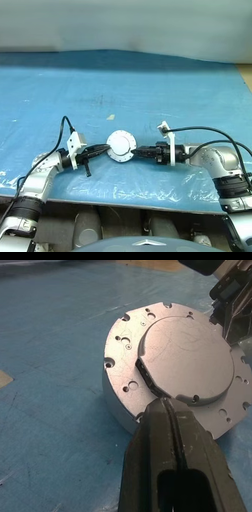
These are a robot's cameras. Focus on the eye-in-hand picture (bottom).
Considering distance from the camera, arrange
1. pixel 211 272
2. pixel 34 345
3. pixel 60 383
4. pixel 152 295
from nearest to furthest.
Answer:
pixel 60 383 < pixel 211 272 < pixel 34 345 < pixel 152 295

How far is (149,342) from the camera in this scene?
11.5 centimetres

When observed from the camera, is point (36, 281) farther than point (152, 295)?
Yes

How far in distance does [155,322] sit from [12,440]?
110 mm

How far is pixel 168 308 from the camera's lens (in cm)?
14.2

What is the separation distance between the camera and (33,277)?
442 millimetres

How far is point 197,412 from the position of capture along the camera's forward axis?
0.342ft

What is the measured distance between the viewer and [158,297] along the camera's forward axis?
0.367 metres

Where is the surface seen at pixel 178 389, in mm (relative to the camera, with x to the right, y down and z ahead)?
(27, 2, 103)

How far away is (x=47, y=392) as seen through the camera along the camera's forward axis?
0.526 feet

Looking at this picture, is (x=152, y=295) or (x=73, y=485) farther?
(x=152, y=295)

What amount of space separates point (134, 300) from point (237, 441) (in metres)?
0.293

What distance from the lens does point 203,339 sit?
123 mm

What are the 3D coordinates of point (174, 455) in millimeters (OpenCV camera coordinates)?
(15, 21, 61)

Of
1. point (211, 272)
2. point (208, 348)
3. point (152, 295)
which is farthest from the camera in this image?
point (152, 295)

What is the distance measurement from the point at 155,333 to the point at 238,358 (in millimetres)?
57

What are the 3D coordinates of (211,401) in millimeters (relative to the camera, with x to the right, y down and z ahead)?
(46, 9, 107)

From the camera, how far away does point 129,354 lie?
0.116 metres

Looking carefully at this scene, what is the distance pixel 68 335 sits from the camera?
0.237m

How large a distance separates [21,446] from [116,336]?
0.276 ft

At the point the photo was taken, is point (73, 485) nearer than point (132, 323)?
Yes

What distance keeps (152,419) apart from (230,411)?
5.8cm

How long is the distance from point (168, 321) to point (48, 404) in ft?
0.328
